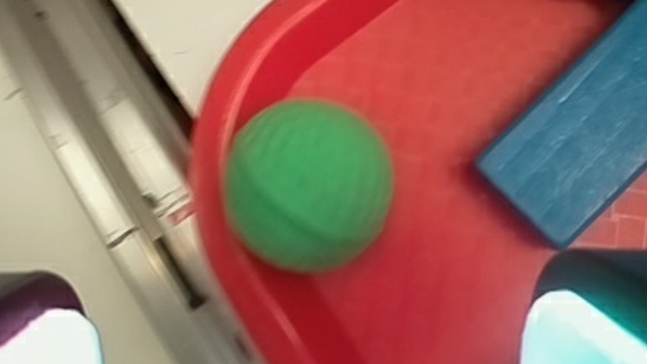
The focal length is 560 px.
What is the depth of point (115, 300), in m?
0.171
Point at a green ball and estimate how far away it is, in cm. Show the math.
Position in the image: (310, 176)
Edge pixels: (298, 271), (319, 102)
Size in the image = sqrt((319 - 298)^2 + (271 - 102)^2) = 170 px
True size: about 4.1 cm
Depth = focal length * true size / size in the image = 560 * 4.1 / 170 = 13.5 cm
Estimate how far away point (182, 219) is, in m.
0.156
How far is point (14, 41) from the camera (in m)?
0.182
